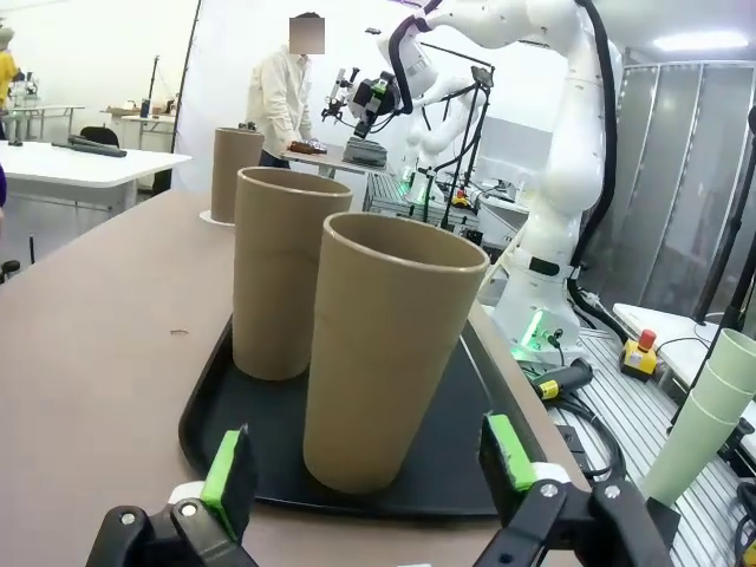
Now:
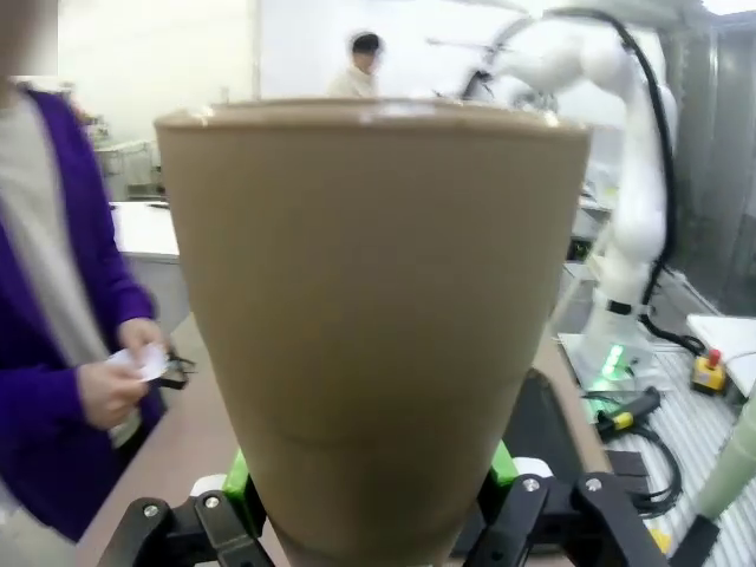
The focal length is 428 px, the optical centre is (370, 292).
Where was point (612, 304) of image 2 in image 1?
[536, 262]
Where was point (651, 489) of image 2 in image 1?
[591, 467]
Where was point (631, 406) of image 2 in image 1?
[557, 375]
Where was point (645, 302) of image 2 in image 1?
[574, 266]
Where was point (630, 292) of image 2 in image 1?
[557, 251]
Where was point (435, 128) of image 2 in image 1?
moved
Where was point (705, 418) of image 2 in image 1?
[640, 402]
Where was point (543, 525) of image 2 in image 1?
on the gripper
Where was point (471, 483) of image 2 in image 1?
on the gripper
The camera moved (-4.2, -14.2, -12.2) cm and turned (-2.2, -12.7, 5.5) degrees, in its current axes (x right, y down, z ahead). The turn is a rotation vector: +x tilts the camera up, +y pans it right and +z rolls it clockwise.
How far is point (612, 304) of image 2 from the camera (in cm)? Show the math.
Match in image 1: (536, 262)
Lens distortion: too large to triangulate
Depth by eye ~ 75.7 cm
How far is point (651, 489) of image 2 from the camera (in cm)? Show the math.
Match in image 1: (591, 467)
Lens distortion: too large to triangulate
Depth by eye ~ 56.9 cm
